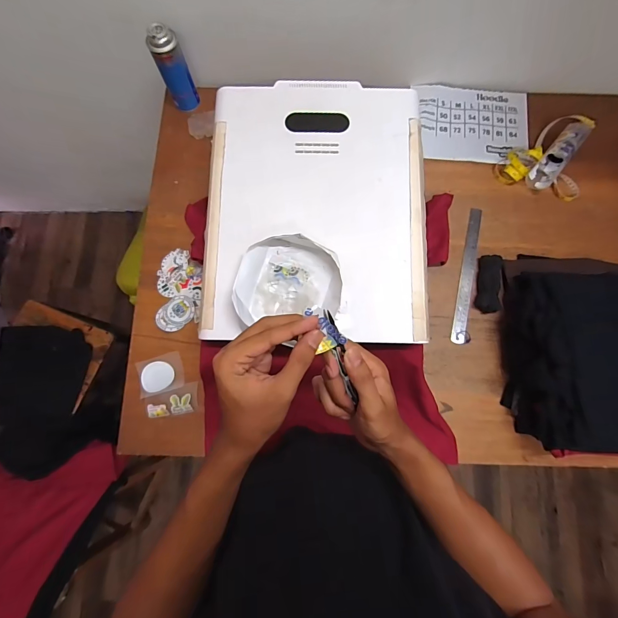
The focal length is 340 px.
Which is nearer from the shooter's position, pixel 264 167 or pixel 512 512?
pixel 264 167

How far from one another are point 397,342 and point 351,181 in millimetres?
314

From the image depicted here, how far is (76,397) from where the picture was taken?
3.265 ft

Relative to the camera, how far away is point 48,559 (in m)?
0.89

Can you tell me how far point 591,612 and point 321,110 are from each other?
209.3 cm

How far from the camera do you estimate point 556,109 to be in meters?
0.86

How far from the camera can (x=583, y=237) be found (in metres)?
0.85

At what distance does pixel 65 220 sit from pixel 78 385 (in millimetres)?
1151

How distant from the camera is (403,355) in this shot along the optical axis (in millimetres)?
681

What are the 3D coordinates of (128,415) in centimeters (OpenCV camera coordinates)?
(-38.3, 22.7, 71.6)

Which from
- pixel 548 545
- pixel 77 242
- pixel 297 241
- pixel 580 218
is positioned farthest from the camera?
pixel 77 242

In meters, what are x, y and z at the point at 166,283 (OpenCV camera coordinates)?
(-0.324, -0.057, 0.768)

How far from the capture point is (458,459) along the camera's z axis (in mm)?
700

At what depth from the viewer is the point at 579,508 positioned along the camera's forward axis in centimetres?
141.8

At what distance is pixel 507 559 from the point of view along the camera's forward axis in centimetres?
35.5

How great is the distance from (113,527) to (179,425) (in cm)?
87.4

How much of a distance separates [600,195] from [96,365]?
140.3 centimetres

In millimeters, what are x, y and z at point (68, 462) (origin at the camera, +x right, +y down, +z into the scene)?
(-682, 433, 955)

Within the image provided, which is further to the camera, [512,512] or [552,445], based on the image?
[512,512]

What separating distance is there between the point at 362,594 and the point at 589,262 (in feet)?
2.53

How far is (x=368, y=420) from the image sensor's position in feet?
1.08

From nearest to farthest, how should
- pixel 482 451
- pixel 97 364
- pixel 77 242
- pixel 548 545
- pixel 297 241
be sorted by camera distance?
1. pixel 297 241
2. pixel 482 451
3. pixel 97 364
4. pixel 548 545
5. pixel 77 242

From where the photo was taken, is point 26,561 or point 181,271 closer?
point 181,271
